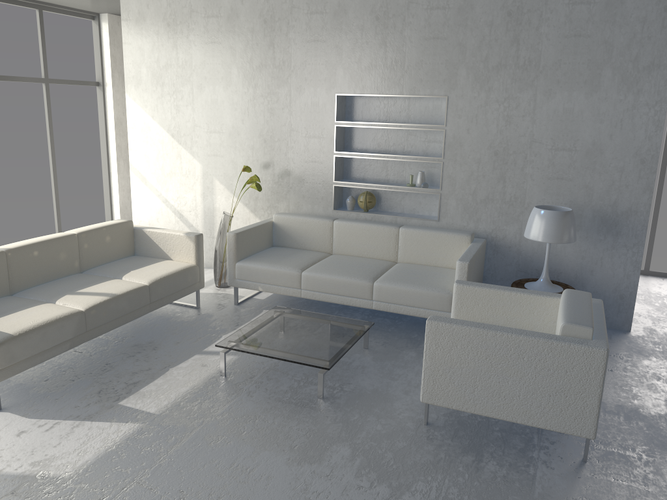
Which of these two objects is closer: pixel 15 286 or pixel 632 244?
pixel 15 286

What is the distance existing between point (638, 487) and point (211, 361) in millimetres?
2384

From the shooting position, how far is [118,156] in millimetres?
6799

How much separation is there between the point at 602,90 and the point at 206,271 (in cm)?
369

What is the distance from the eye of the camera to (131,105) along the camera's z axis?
5.61 meters

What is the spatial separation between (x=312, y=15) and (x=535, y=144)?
6.80ft

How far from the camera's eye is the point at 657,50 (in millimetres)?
3872

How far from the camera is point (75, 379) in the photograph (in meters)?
3.33

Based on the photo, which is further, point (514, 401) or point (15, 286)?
point (15, 286)

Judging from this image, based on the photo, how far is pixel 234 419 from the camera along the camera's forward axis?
295 centimetres

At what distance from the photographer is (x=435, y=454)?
8.89ft

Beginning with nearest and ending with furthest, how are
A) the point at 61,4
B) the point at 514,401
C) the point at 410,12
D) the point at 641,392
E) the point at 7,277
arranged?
the point at 514,401 → the point at 641,392 → the point at 7,277 → the point at 410,12 → the point at 61,4

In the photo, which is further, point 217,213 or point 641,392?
point 217,213

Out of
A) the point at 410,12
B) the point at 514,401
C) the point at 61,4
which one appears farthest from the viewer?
the point at 61,4

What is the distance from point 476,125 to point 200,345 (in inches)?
102

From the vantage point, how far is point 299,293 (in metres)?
4.37

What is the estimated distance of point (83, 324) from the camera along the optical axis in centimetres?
340

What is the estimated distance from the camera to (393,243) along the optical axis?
4.63m

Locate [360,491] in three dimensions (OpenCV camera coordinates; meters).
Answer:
(0.11, 1.02, 2.43)

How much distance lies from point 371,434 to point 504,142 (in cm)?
255

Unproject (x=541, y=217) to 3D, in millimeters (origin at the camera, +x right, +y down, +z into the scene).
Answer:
(1418, -220, 3935)

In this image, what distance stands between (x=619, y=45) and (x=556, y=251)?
150cm

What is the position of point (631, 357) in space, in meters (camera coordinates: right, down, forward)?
(1.99, 0.72, 3.85)
